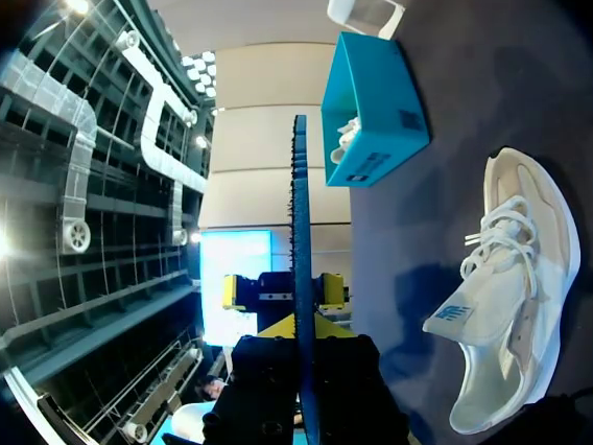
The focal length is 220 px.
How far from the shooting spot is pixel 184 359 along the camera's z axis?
5.255 meters

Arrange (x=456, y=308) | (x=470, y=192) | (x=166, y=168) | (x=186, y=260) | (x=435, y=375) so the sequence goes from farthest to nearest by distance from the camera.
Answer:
(x=186, y=260), (x=166, y=168), (x=435, y=375), (x=470, y=192), (x=456, y=308)

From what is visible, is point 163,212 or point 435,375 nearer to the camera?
point 435,375

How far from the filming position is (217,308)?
173.1 centimetres

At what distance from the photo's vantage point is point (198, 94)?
5218 millimetres

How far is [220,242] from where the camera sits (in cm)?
182.0

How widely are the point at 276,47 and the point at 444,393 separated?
2.805m

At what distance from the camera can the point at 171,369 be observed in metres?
4.630

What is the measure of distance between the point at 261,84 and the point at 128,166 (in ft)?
13.616

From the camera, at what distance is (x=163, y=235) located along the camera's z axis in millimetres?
5677

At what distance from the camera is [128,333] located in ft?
11.922

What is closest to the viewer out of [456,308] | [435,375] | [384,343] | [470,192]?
[456,308]

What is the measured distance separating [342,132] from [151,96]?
5.249 meters

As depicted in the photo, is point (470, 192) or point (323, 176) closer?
point (470, 192)

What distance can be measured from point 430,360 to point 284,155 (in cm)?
222.2

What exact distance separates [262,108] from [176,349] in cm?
705.9

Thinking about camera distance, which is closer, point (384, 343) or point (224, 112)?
point (384, 343)

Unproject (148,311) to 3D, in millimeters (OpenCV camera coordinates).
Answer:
(-3829, 2213, 4366)

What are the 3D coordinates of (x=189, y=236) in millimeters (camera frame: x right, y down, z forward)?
(-3457, 418, 6495)

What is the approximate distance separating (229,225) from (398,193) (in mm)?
1690

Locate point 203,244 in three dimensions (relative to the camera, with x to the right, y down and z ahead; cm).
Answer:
(-82.2, 18.9, 180.3)

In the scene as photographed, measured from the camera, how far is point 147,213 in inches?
194.13

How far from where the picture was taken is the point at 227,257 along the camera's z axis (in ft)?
5.924
